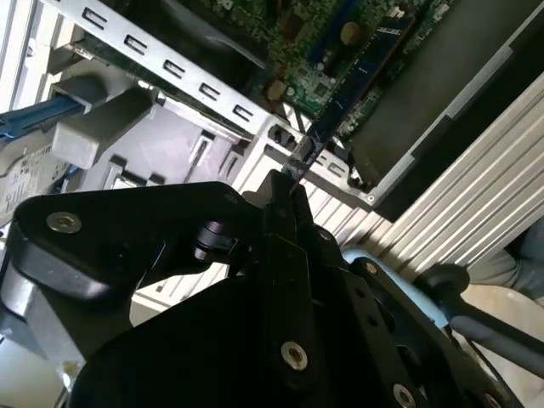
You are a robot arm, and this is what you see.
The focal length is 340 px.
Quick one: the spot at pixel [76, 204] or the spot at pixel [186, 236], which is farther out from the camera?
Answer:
spot at pixel [186, 236]
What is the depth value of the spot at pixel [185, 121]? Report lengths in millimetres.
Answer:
362
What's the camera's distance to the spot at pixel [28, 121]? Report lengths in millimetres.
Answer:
264
